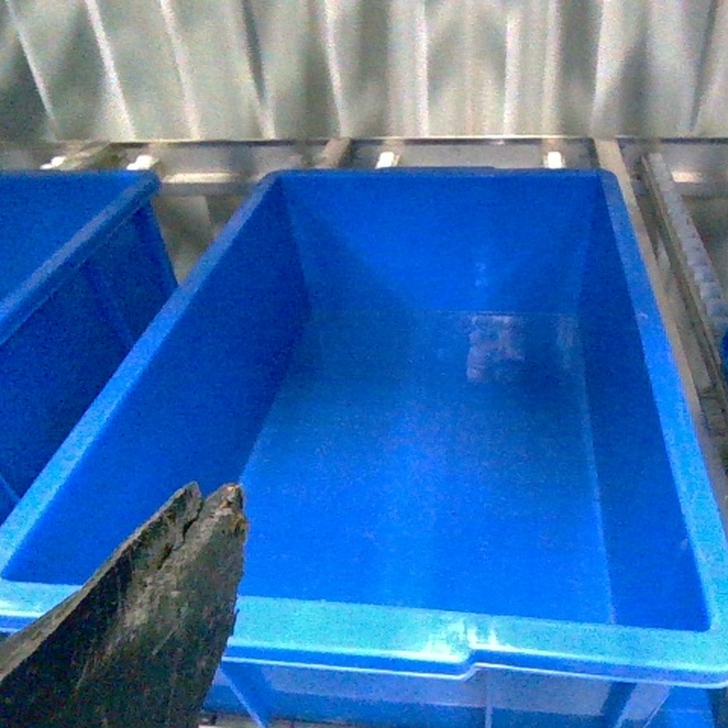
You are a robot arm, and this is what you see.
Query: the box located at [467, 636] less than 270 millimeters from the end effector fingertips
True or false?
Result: true
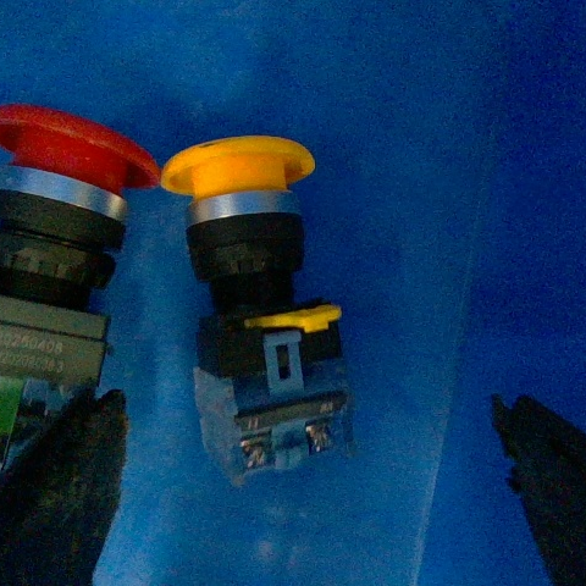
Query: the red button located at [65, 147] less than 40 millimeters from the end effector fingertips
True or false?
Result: false
